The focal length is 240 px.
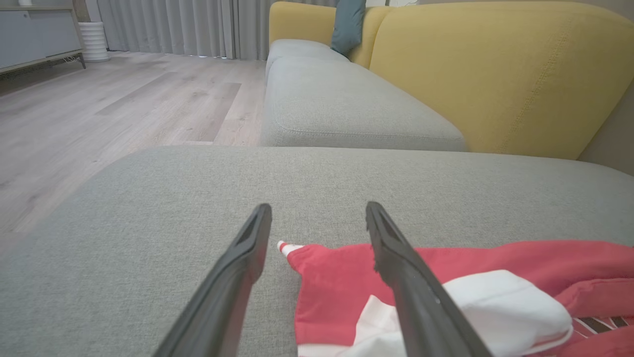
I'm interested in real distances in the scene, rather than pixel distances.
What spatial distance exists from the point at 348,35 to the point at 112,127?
1532 millimetres

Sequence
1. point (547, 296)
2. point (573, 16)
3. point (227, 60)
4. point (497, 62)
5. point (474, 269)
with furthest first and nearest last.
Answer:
1. point (227, 60)
2. point (497, 62)
3. point (573, 16)
4. point (474, 269)
5. point (547, 296)

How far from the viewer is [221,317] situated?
61 mm

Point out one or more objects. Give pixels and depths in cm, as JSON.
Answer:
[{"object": "garment", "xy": [337, 277], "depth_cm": 16.9}, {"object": "teal pillow", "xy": [346, 25], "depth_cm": 163.1}]

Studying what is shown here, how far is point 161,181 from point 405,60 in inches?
44.27

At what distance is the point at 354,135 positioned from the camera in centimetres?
59.1

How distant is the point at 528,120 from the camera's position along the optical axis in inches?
22.69

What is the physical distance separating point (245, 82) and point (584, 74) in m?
2.251

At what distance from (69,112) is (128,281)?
1779 millimetres

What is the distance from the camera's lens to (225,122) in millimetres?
1402

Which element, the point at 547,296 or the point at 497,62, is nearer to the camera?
the point at 547,296

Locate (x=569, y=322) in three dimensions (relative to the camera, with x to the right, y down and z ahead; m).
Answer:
(0.138, 0.073, 0.123)

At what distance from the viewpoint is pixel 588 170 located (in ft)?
1.540

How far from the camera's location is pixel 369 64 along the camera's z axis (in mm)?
1502

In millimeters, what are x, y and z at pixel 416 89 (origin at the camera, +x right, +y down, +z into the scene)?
(406, -407, 978)

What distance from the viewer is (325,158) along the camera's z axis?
38.3cm

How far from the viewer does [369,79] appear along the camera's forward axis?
99.9cm

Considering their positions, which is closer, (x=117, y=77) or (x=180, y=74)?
(x=117, y=77)
